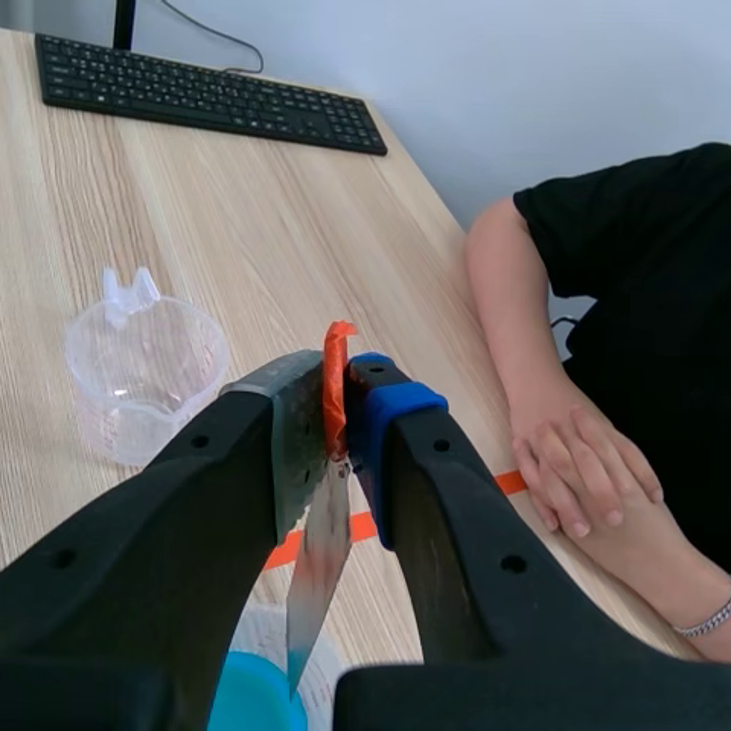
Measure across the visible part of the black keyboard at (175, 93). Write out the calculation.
Real size ≈ 40.6 cm
Edge pixels: (39, 68), (376, 130)
Size in pixels = √((376 - 39)² + (130 - 68)²) = 343 px
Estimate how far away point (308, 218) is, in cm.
65.8
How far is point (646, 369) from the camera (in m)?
0.61
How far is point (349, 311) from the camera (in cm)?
58.9
